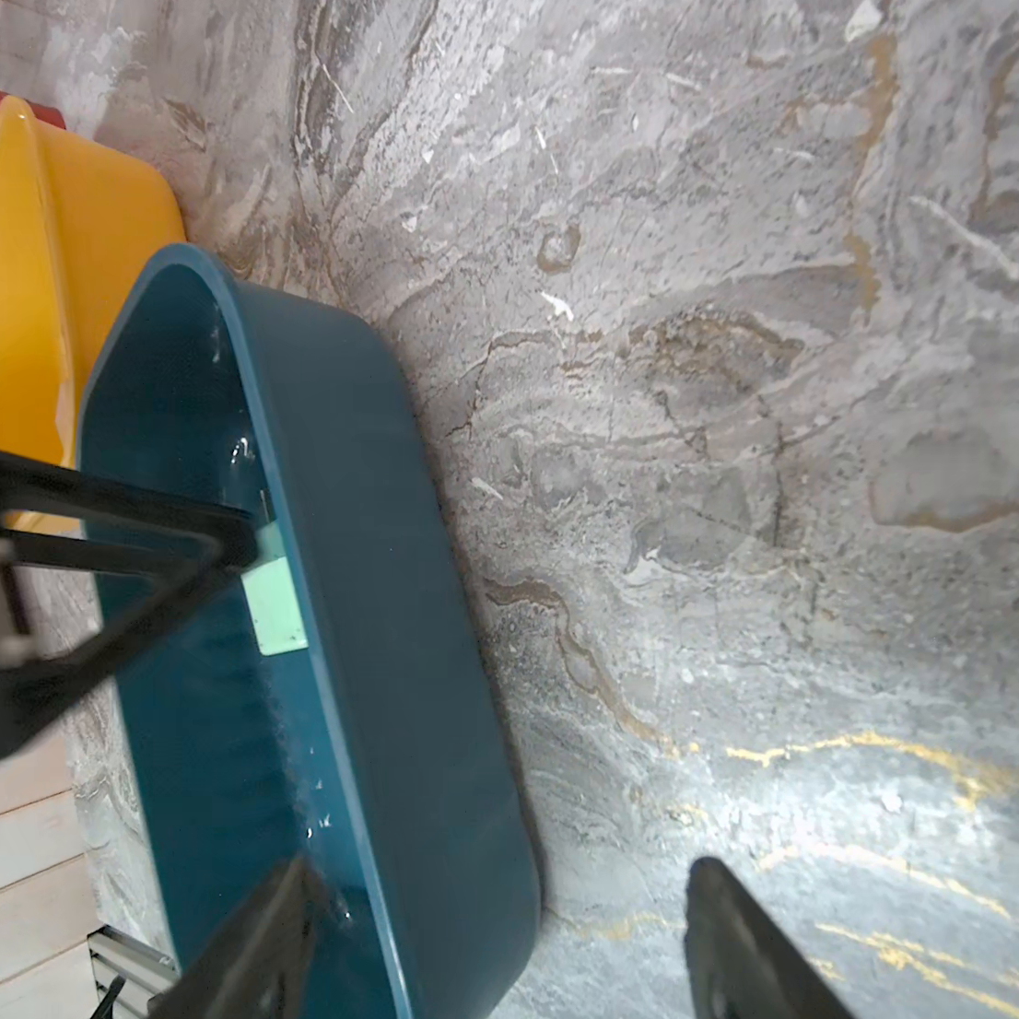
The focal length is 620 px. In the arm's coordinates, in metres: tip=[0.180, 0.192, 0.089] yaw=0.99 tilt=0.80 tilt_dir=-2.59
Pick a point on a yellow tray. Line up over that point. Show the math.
Yellow tray: at (72, 209)
Spot straight below the gripper: (728, 731)
Offset right in the picture ≈ -0.274 m
Offset up in the picture ≈ 0.157 m
Picture right, in the arm's axes = (cos(yaw), sin(yaw)) = (cos(0.99), sin(0.99)) = (0.549, 0.836)
Picture up, in the arm's axes = (-sin(yaw), cos(yaw)) = (-0.836, 0.549)
Move = offset right × picture right + offset up × picture up = -0.274 × (0.549, 0.836) + 0.157 × (-0.836, 0.549) = (-0.282, -0.143) m
Goal = tip + move = (0.180, 0.192) + (-0.282, -0.143) = (-0.102, 0.049) m
Length of the move = √((-0.282)² + (-0.143)²) = 0.316 m
Lined up before the move (within 0.02 m)? 0.316 ≥ 0.02, so no
